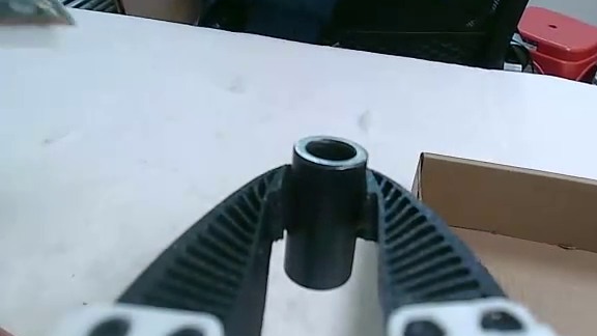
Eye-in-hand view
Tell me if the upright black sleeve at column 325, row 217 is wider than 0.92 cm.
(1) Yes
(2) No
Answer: 1
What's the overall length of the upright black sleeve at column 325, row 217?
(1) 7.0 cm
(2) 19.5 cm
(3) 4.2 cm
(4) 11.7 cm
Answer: 3
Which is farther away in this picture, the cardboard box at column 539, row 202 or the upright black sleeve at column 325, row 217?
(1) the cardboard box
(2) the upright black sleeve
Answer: 1
